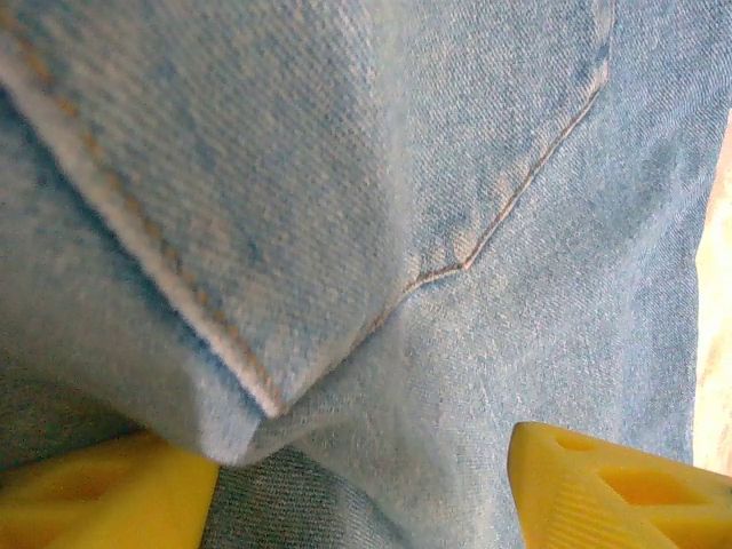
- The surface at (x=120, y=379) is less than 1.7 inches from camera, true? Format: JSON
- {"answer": false}
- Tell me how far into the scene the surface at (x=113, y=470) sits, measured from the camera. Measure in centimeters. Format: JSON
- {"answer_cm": 7.0}
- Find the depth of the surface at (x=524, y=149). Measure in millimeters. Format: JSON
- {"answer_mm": 117}
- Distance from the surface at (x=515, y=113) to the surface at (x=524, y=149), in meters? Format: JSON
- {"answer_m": 0.010}
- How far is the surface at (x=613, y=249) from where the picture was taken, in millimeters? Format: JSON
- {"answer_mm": 156}
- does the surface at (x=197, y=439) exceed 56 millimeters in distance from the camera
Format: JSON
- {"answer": true}
